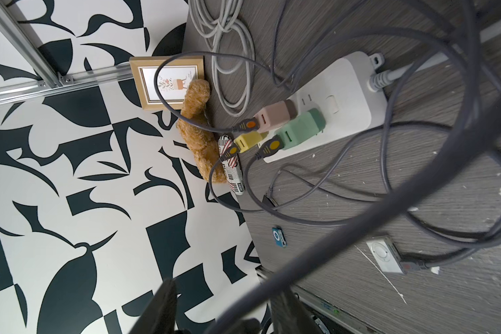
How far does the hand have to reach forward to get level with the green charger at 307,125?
about 183 millimetres
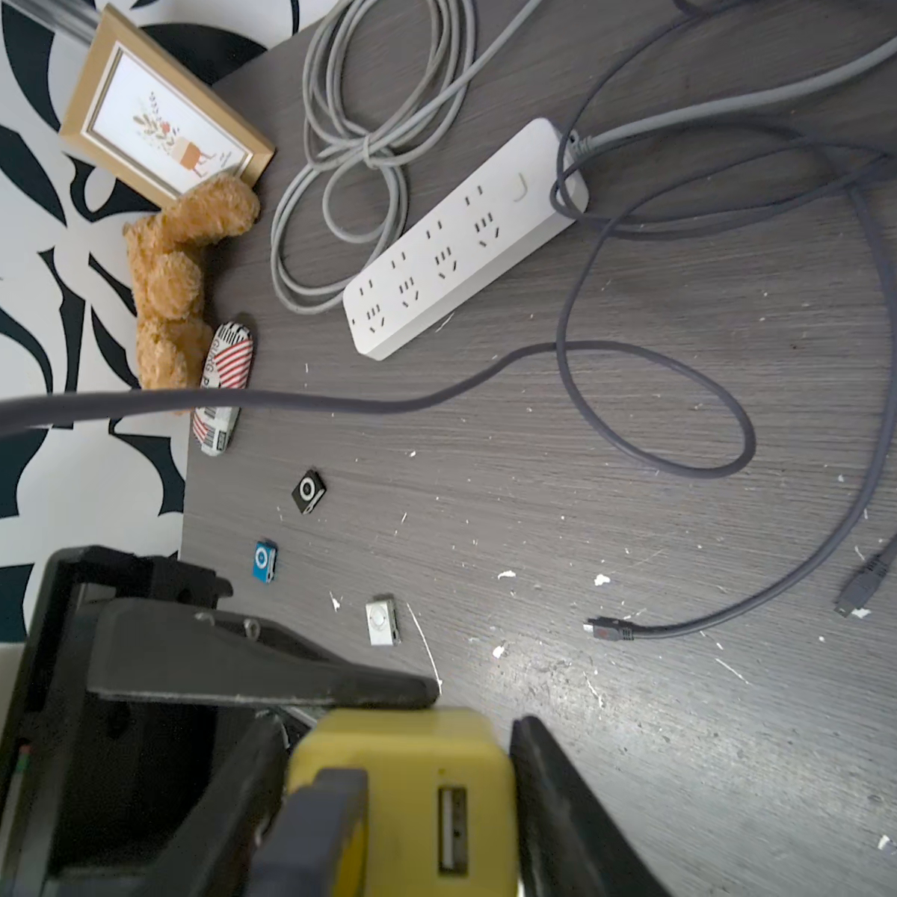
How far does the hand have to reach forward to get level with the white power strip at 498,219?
about 365 millimetres
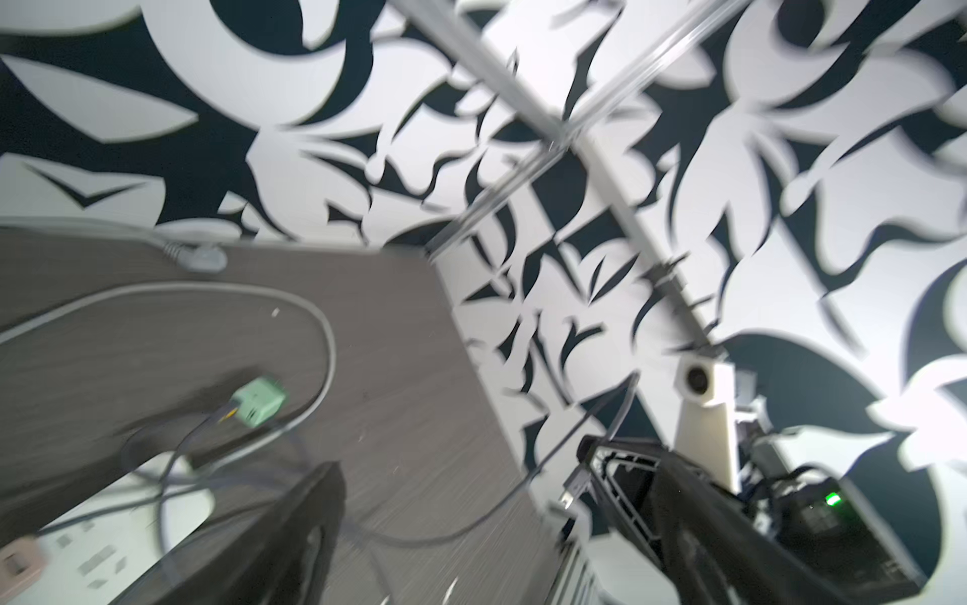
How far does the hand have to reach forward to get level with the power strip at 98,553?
about 87 millimetres
